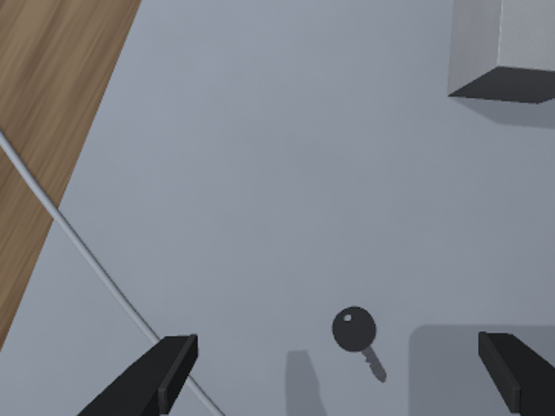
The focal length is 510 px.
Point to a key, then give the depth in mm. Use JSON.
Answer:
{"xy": [357, 336], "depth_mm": 257}

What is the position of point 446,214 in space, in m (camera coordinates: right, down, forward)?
(0.086, 0.003, 0.255)

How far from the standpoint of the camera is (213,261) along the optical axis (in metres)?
0.261

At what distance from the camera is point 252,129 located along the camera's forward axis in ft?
0.844

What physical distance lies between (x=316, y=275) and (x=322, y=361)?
0.043m

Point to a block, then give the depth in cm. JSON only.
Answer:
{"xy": [538, 20], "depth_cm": 18.5}

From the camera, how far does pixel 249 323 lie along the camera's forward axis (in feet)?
0.859

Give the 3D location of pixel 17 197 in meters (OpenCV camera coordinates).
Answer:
(-0.127, -0.006, 0.265)

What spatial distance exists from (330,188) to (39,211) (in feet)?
0.474

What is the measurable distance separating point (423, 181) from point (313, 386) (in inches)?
4.60

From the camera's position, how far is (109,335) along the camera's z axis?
0.265m

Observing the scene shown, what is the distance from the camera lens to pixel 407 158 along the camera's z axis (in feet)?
0.836

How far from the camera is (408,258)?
0.257 m

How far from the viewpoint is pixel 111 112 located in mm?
259

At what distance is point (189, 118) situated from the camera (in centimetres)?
25.8
